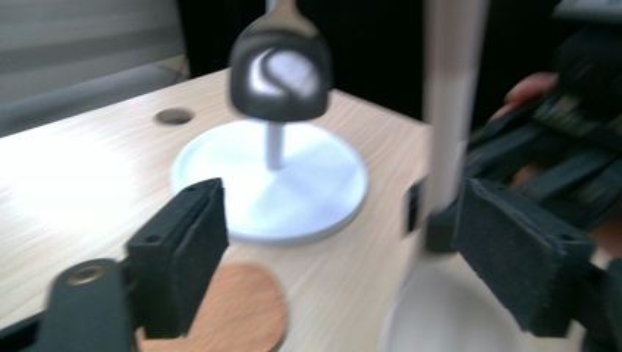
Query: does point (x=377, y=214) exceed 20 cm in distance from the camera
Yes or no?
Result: yes
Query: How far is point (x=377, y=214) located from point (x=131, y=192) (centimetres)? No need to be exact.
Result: Straight line: 25 cm.
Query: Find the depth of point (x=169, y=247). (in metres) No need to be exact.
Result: It's about 0.06 m away.
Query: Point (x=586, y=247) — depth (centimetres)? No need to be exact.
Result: Its depth is about 6 cm.
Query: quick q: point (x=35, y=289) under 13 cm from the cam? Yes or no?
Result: no
